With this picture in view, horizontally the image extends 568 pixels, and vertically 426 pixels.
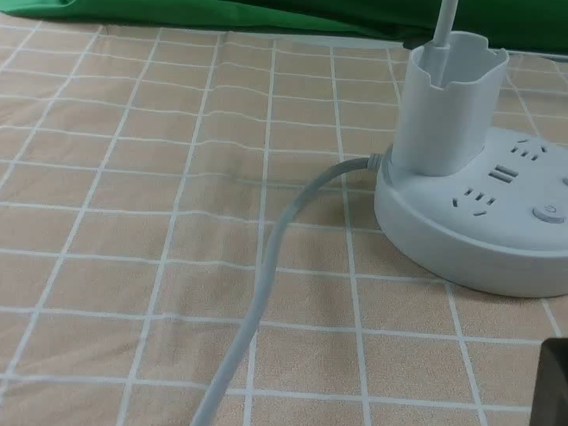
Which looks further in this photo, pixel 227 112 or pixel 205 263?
pixel 227 112

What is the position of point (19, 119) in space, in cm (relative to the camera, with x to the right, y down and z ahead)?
(-16.4, -5.8, 45.2)

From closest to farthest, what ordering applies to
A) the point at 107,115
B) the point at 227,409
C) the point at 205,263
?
the point at 227,409 < the point at 205,263 < the point at 107,115

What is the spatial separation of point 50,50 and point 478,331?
38.1 cm

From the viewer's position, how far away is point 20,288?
0.330m

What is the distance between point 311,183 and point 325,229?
0.042 m

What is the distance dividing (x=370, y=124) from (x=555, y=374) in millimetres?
390

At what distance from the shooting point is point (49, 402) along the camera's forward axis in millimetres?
279

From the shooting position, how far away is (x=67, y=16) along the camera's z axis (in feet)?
1.941

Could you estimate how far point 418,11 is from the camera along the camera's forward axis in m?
0.595

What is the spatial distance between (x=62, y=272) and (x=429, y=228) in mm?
176

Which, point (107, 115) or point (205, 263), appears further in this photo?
point (107, 115)

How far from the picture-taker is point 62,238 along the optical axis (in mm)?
360

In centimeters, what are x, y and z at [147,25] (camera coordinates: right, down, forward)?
(-11.2, -15.4, 58.8)

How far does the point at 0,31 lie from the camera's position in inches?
22.02

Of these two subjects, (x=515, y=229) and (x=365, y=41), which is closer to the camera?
(x=515, y=229)

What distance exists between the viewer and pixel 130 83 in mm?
503

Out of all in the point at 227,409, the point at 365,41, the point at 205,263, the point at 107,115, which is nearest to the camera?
the point at 227,409

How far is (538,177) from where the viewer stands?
0.376m

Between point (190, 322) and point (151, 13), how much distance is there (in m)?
0.353

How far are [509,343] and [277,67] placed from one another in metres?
0.300

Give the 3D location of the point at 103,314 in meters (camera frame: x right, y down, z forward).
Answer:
(-0.079, 0.045, 0.319)

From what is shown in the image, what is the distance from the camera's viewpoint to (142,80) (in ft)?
1.669
